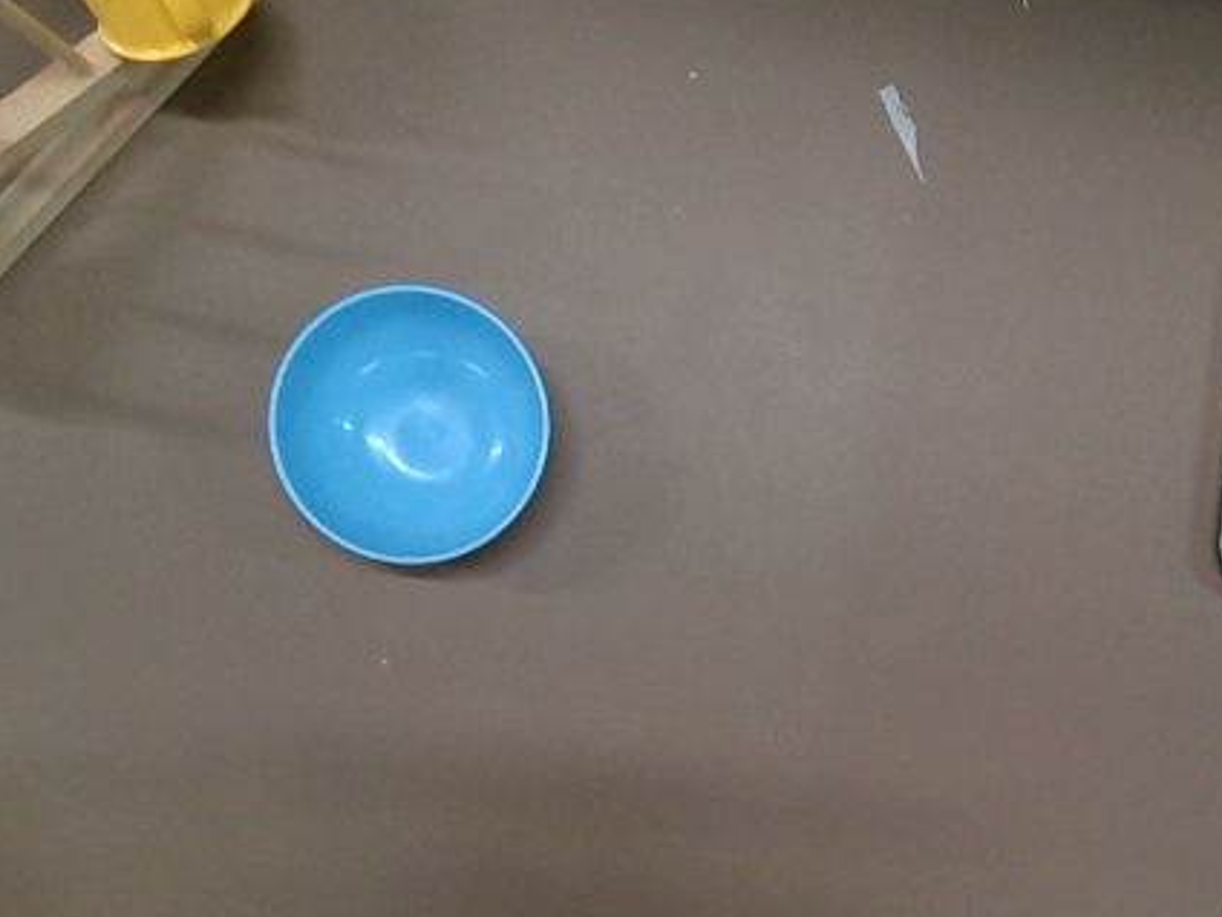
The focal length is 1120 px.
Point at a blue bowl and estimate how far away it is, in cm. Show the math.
Position in the image: (407, 396)
Endpoints: (269, 425), (549, 425)
Apparent size = 549 - 269 = 280 px
Actual size ≈ 13.4 cm
Depth = focal length * actual size / apparent size = 1120 * 13.4 / 280 = 53.6 cm
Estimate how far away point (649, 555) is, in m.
0.600
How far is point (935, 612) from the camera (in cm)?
61.1
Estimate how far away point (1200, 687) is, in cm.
62.2
